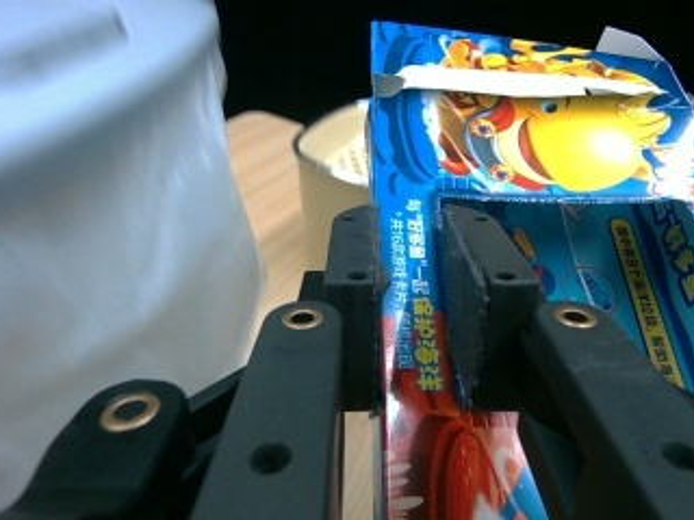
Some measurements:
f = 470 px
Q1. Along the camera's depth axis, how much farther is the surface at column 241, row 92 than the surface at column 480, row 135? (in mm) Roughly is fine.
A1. Around 1390 millimetres deeper.

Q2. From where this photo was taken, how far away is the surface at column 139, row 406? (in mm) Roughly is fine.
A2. About 63 millimetres.

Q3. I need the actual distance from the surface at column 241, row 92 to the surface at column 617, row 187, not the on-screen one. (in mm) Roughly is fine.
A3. My estimate is 1553 millimetres.

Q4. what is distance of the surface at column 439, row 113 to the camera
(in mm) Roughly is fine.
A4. Maybe 155 millimetres.

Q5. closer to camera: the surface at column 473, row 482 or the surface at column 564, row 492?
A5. The nearer one is the surface at column 564, row 492.

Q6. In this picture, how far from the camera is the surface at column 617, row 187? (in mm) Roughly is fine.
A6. Looks like 143 millimetres.

